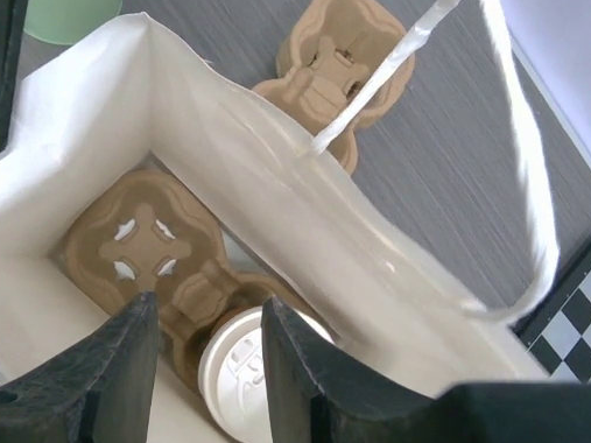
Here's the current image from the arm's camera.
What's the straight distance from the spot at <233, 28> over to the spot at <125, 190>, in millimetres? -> 222 millimetres
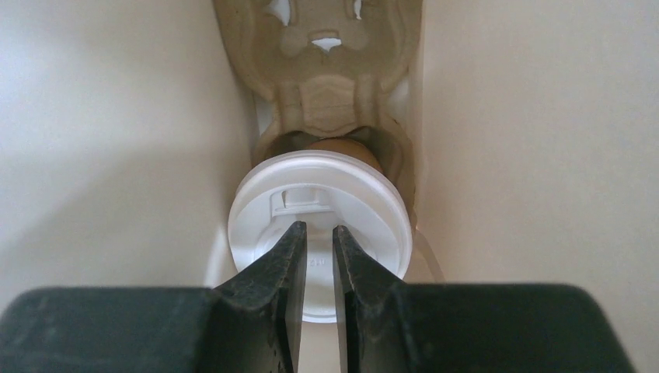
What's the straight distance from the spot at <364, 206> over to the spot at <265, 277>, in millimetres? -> 65 millimetres
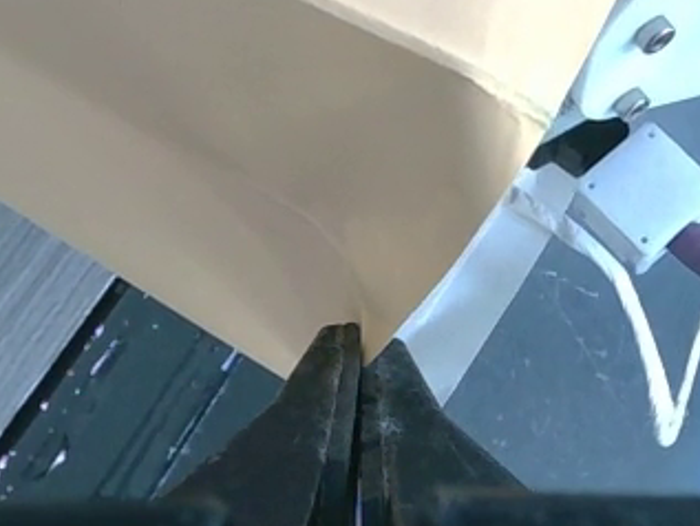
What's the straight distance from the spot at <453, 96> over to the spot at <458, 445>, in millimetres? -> 36 millimetres
